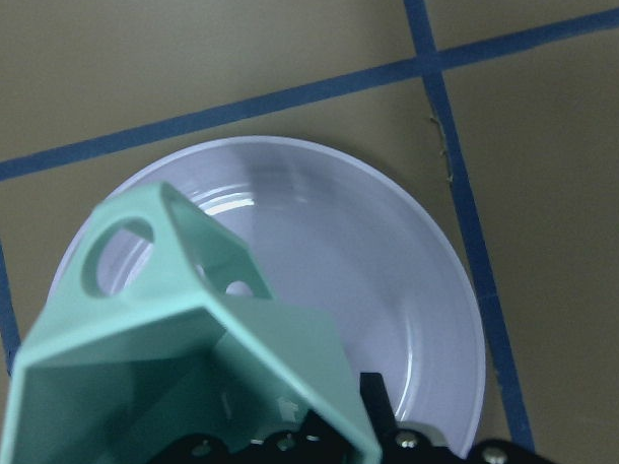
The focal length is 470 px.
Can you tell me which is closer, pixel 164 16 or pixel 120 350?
pixel 120 350

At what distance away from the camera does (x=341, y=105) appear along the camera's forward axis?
0.23 metres

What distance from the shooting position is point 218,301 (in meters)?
0.11

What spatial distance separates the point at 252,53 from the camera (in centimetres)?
23.9

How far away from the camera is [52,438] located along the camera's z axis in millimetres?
113

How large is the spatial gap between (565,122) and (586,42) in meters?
0.04

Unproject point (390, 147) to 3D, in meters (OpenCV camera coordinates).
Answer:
(0.040, -0.042, 0.232)

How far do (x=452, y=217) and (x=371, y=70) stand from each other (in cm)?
8.3

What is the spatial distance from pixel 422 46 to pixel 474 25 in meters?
0.03

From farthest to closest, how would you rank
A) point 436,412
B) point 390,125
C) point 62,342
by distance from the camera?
1. point 390,125
2. point 436,412
3. point 62,342

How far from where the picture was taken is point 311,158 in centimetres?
21.2

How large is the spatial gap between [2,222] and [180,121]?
10.8 cm

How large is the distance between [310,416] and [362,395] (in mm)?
23

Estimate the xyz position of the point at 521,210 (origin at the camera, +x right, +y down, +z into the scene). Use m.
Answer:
(0.102, -0.010, 0.226)

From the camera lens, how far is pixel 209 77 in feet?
0.79

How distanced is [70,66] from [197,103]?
0.07m

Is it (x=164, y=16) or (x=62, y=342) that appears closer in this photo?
(x=62, y=342)

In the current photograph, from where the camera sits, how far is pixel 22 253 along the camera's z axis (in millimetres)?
246

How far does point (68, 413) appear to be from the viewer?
0.383ft

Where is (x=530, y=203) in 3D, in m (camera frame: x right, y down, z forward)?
(0.106, -0.014, 0.226)

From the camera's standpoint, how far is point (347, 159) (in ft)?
0.68

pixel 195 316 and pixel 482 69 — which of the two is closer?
pixel 195 316

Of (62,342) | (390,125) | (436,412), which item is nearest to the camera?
(62,342)
